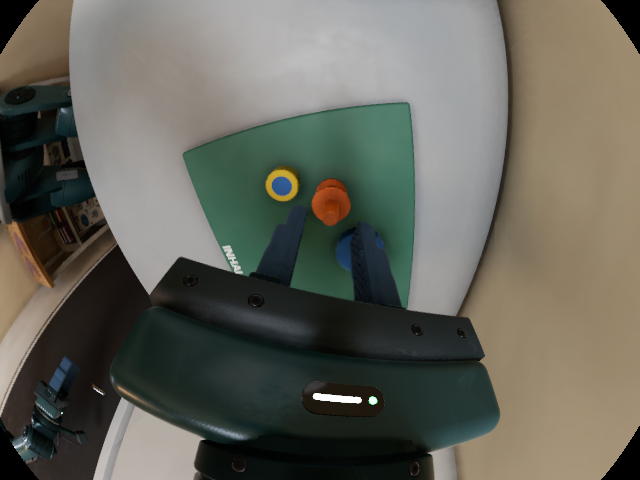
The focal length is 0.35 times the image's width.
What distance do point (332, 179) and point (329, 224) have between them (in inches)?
2.06

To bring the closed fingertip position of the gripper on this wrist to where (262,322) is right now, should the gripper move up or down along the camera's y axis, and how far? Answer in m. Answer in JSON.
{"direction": "down", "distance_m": 0.031}

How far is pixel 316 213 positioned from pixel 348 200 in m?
0.028

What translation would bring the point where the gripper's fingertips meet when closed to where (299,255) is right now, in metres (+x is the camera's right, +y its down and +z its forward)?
(-0.029, 0.026, 0.090)

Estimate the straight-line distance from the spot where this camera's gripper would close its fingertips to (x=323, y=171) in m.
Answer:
0.063

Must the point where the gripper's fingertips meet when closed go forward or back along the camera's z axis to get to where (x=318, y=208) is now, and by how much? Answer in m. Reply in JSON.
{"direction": "forward", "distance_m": 0.026}

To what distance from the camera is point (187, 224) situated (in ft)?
0.785

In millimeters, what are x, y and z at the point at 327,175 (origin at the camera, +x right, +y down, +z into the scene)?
(7, -57, 192)

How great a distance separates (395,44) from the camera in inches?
5.03

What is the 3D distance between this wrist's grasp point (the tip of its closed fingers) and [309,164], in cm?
6.8

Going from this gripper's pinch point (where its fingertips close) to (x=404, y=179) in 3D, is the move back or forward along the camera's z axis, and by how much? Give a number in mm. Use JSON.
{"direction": "forward", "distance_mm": 36}

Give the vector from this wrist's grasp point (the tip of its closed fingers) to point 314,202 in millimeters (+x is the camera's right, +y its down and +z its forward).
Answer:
(-11, -20, 24)

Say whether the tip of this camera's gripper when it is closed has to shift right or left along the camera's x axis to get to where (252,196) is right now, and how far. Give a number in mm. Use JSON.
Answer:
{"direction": "left", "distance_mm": 72}

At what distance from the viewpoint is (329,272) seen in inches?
9.98

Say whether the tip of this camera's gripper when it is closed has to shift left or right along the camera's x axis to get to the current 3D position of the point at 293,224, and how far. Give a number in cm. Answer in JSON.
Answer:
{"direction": "left", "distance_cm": 2.1}

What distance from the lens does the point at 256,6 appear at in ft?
0.363

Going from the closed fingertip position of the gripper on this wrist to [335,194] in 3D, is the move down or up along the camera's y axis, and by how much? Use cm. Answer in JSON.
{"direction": "up", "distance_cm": 2.6}

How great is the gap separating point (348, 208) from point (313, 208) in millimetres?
28

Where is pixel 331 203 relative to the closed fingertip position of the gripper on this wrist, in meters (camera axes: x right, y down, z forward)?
(0.002, -0.018, 0.013)

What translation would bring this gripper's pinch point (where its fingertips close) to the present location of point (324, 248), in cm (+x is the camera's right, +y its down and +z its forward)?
(-0.2, 1.8, 8.3)
